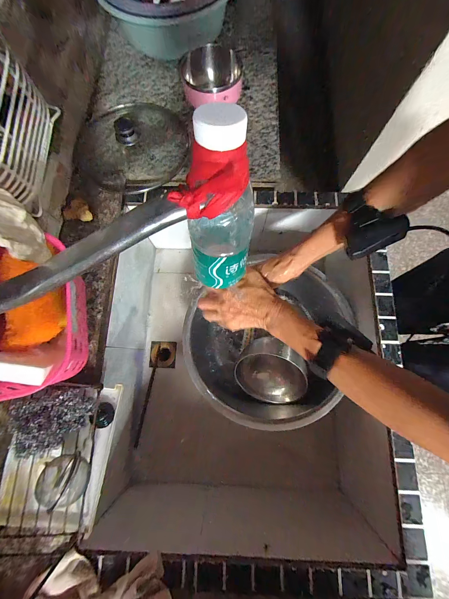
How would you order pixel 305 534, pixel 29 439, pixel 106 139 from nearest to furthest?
pixel 29 439 < pixel 305 534 < pixel 106 139

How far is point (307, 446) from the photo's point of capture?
1.931 ft

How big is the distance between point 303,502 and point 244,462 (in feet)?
0.472

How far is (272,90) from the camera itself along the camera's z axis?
1.742 ft

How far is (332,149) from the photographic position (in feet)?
3.113

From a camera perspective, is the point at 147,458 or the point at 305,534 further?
the point at 147,458

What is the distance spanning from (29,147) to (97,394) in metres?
0.323

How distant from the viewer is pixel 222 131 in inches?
5.22

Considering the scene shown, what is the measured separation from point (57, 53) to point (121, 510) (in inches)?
32.12

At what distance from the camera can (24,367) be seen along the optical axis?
0.256 meters

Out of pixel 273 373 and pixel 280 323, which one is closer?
pixel 280 323

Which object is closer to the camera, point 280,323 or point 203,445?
point 280,323

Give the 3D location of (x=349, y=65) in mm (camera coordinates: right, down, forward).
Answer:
(361, -677, 688)

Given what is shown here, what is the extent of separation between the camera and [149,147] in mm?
492

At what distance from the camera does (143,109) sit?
20.27 inches

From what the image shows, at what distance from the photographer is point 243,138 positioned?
14.1 centimetres

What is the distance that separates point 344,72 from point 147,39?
0.576 m

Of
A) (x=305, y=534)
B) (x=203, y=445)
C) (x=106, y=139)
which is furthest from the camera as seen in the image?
(x=203, y=445)

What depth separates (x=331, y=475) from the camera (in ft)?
1.727

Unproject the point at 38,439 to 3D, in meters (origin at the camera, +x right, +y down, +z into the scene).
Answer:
(-0.242, 0.182, 0.309)

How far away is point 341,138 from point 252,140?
625 millimetres

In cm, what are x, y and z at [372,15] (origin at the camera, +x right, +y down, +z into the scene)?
(35.2, -67.8, 56.7)

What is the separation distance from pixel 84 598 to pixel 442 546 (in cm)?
130.1
